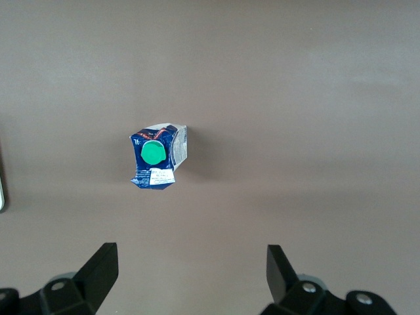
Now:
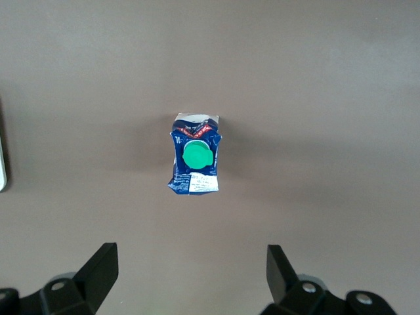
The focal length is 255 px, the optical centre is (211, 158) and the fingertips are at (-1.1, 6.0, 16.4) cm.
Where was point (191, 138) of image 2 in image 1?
[148, 139]
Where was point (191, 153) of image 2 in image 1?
[147, 152]
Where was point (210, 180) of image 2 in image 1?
[166, 173]
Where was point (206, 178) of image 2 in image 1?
[163, 172]
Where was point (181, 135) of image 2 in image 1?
[139, 138]
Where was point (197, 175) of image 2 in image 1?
[156, 170]
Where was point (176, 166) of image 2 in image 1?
[136, 163]
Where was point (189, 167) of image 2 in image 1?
[147, 164]
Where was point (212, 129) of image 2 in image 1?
[167, 131]
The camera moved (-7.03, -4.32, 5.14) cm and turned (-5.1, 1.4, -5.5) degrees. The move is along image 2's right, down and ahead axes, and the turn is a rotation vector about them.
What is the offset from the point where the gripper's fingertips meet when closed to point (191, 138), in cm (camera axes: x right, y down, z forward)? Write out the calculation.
Match in image 1: (148, 139)
Lens distortion: small
Corrected for the turn = (148, 139) rotated by (5.1, -1.4, 5.5) degrees = (144, 109)
Shift in x = 144 - 191 = -47 px
Pixels from centre = 144 - 211 = -67 px
Depth = (focal length × move right - pixels from centre × move ahead) / shift = (255 × (-7.03) - (-67) × 5.14) / (-47) = (-1792.65 - (-344.38)) / (-47) = -1448.27 / (-47) = 30.8 cm
Right of the camera = (x - centre x) × depth / focal length = (191 - 211) × 30.8 / 255 = -2.4 cm
Down from the camera = (y - centre y) × depth / focal length = (138 - 158) × 30.8 / 255 = -2.4 cm
Offset = (right, down, depth) - fingertips = (-2.4, -2.4, 30.8) - (-1.1, 6.0, 16.4) = (-1.3, -8.4, 14.4) cm
Between the fingers? no
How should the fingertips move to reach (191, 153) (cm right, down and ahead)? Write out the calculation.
Match in image 1: (147, 152)
Lens distortion: small
Corrected for the turn = (147, 152) rotated by (5.1, -1.4, 5.5) degrees = (142, 123)
Shift in x = 142 - 191 = -49 px
Pixels from centre = 142 - 211 = -69 px
Depth = (focal length × move right - pixels from centre × move ahead) / shift = (255 × (-7.03) - (-69) × 5.14) / (-49) = (-1792.65 - (-354.66)) / (-49) = -1437.99 / (-49) = 29.3 cm
Right of the camera = (x - centre x) × depth / focal length = (191 - 211) × 29.3 / 255 = -2.3 cm
Down from the camera = (y - centre y) × depth / focal length = (153 - 158) × 29.3 / 255 = -0.6 cm
Offset = (right, down, depth) - fingertips = (-2.3, -0.6, 29.3) - (-1.1, 6.0, 16.4) = (-1.2, -6.6, 12.9) cm
Between the fingers? no
